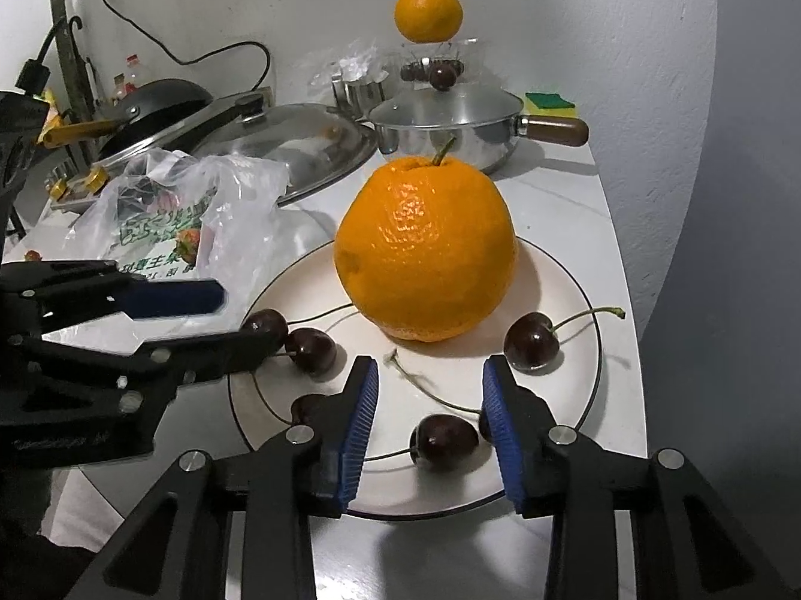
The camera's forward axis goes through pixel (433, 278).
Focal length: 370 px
Prompt: Give me the signed offset of the dark cherry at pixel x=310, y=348 from the camera along each of the axes x forward, y left, z up, in cm.
Response: [17.7, 6.0, -4.0]

Prompt: The camera defines the axes x forward, y left, z up. What's the position of the pot lid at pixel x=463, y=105 relative to it in cm?
Response: [35.9, -3.6, 17.2]

